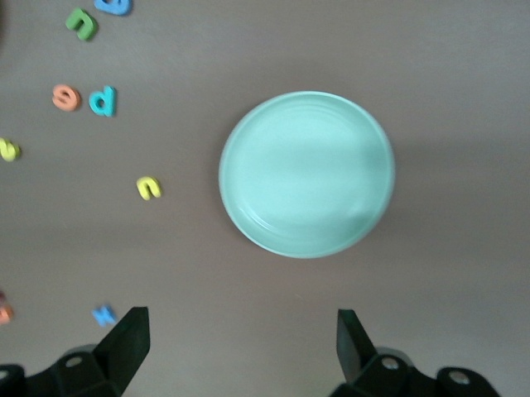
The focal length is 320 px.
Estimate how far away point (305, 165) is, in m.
0.385
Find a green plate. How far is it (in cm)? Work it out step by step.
Position in the image: (306, 167)
Opposite edges: (219, 174), (393, 174)
Span in pixels = 393 − 219 = 174 px
Actual span ≈ 20.0 cm
Distance from the camera = focal length × actual span / span in pixels = 320 × 20.0 / 174 = 36.8 cm
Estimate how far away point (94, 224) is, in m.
0.413
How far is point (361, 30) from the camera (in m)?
0.342
